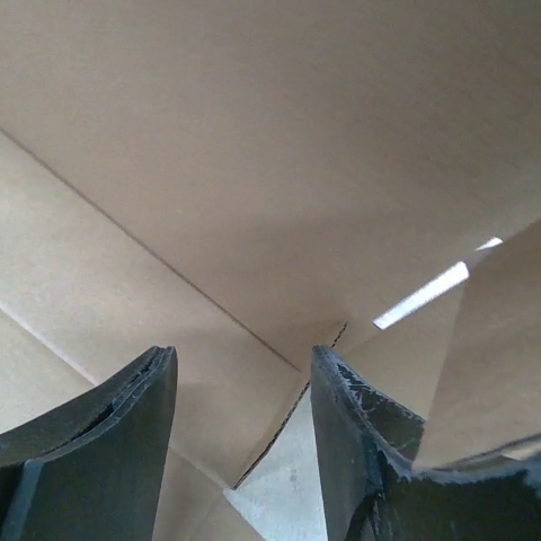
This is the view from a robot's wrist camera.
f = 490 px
Is the target, the cardboard at pixel (344, 138), left or right of where the fingers are?
Answer:
right
How far does the camera sit from the cardboard at pixel (344, 138)?
Answer:
0.128 m
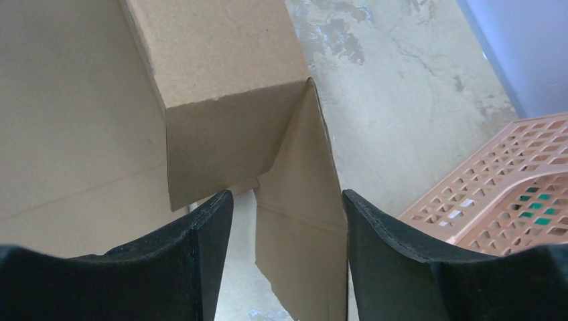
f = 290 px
Is the target, the thin cardboard at pixel (207, 33), left or right of where the fingers are?
Answer:
left
How far does the camera sit from the thin cardboard at pixel (207, 33)?
Answer:
0.124 m
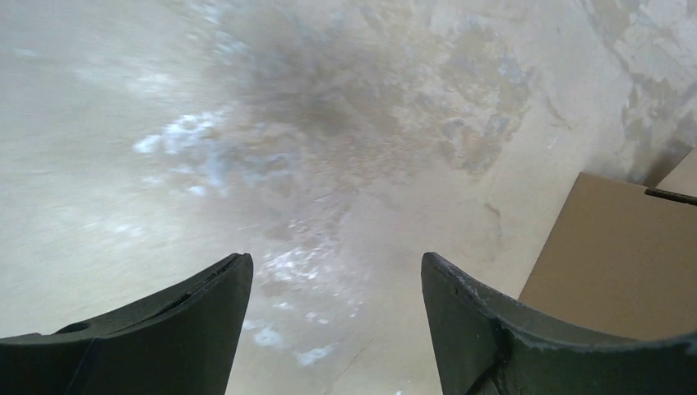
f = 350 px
Is the target, the cardboard at pixel (613, 279), left or right of where the fingers are?
Answer:
right
How far does the camera sit from the cardboard at pixel (613, 279)?
Answer:
0.222 m
